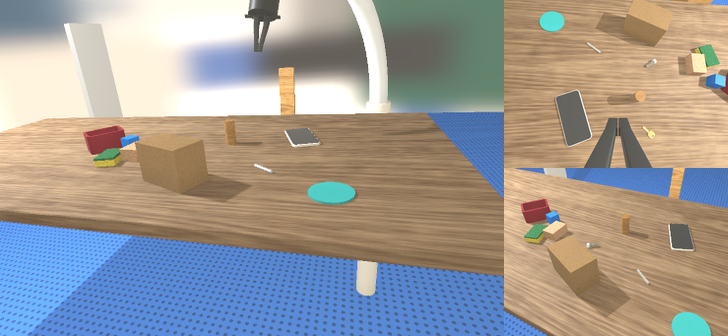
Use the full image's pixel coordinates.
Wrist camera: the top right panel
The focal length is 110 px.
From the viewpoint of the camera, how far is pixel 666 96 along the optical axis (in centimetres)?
40.9

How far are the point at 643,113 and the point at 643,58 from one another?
202 millimetres

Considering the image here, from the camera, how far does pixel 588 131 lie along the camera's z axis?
1.148 feet

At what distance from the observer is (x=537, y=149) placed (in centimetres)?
33.3

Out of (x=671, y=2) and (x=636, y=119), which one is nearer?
(x=636, y=119)

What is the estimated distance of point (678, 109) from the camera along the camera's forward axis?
1.318 ft

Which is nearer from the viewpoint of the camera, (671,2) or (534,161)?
(534,161)

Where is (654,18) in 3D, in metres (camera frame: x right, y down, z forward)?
(0.124, -0.211, 0.364)

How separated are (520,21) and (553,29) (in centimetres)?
12.5

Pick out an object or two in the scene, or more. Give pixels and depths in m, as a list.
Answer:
- cube [715, 81]: 0.399 m
- cylinder [637, 96]: 0.324 m
- bolt [651, 62]: 0.421 m
- phone [573, 118]: 0.355 m
- key [649, 132]: 0.372 m
- box [647, 22]: 0.359 m

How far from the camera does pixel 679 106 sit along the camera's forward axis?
40.5cm

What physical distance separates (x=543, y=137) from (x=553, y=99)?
116mm

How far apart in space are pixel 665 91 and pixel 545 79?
421 mm

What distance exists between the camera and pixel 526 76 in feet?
1.24

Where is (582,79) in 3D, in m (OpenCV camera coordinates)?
(-0.116, -0.015, 0.393)

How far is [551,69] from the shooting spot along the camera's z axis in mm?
391

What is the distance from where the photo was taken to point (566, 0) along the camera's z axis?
1.511ft

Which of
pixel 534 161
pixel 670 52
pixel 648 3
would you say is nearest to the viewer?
pixel 534 161
